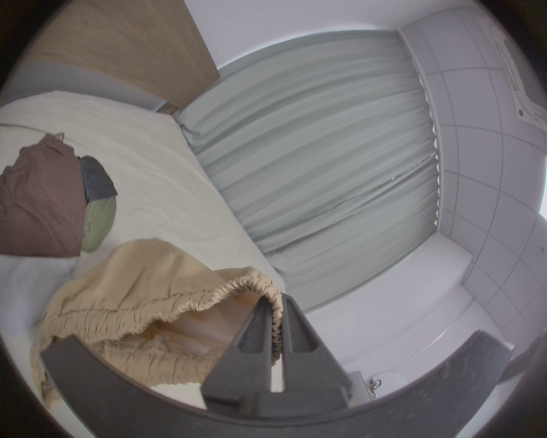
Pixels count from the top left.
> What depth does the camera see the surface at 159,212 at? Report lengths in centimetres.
Its depth is about 47.1 cm.
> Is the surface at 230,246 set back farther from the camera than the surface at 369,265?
Nope.
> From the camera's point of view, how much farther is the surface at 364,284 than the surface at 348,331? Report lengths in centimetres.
Looks like 31.6 cm.
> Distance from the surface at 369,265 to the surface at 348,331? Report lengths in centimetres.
I get 90.7 cm.
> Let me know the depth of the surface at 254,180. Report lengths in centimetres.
Close to 119.4 cm.
